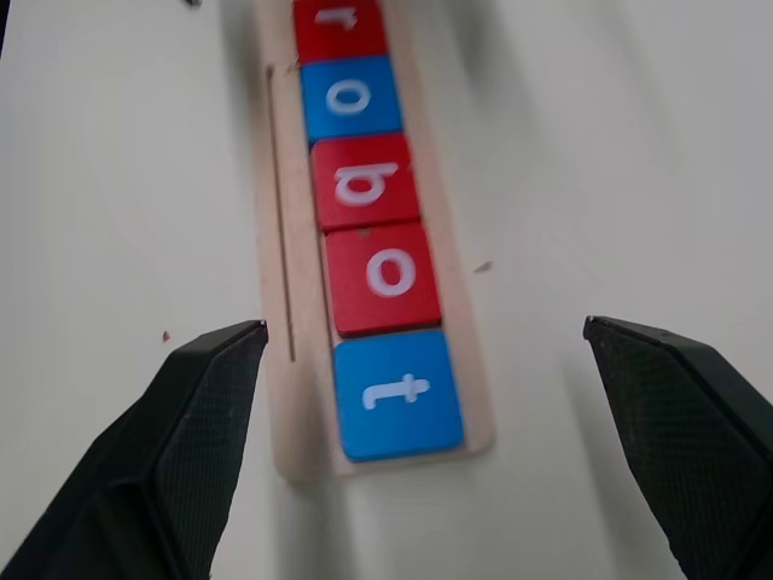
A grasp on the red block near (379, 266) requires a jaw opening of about 2.6 cm.
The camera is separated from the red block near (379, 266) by 12.3 cm.
